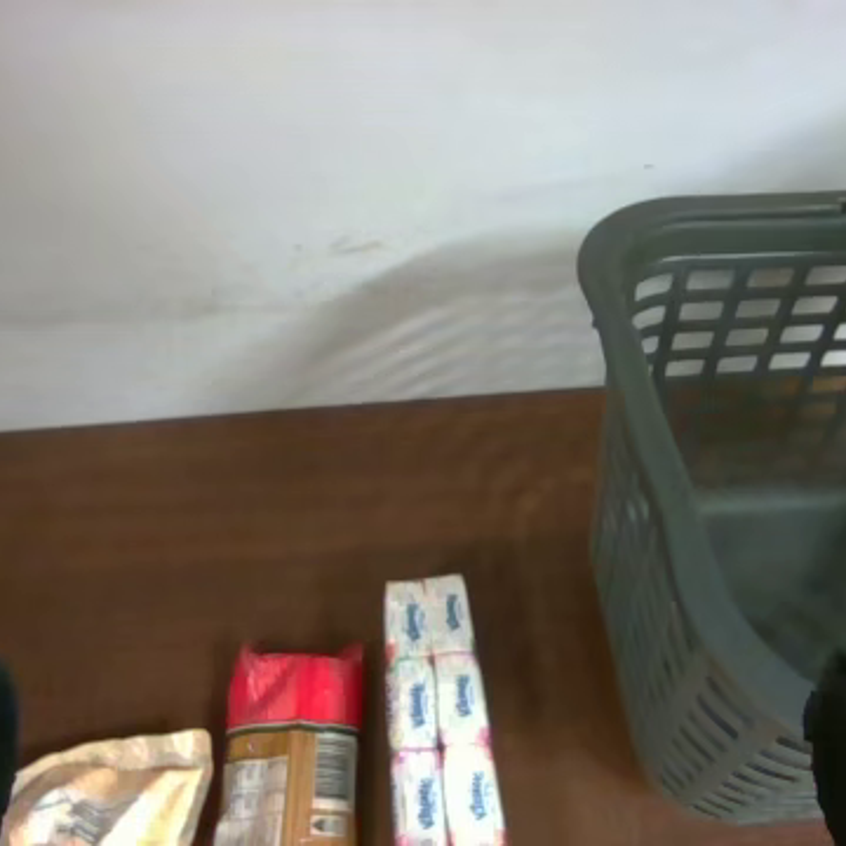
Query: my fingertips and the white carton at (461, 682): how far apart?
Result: Distance is 37.8 cm.
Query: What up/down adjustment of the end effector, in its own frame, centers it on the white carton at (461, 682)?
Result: It's 26.5 cm down in the gripper's frame.
